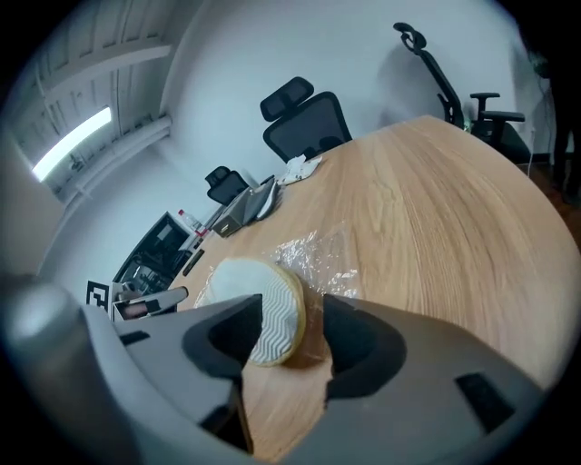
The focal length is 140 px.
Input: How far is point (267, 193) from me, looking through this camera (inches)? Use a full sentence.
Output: As far as I can tell, point (267, 193) is 18.6 in from the camera.
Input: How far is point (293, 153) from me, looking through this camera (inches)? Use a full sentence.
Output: As far as I can tell, point (293, 153) is 33.0 in from the camera.
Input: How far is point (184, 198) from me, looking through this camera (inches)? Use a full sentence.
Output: As far as I can tell, point (184, 198) is 88.1 in from the camera.
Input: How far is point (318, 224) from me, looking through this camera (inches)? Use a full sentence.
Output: As far as I can tell, point (318, 224) is 8.9 in from the camera.
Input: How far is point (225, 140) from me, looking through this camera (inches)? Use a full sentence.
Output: As far as I can tell, point (225, 140) is 59.0 in from the camera.
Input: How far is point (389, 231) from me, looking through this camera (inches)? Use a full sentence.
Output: As far as I can tell, point (389, 231) is 5.4 in from the camera.
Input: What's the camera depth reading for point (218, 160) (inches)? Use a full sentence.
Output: The distance between the camera and point (218, 160) comes out to 69.5 in.
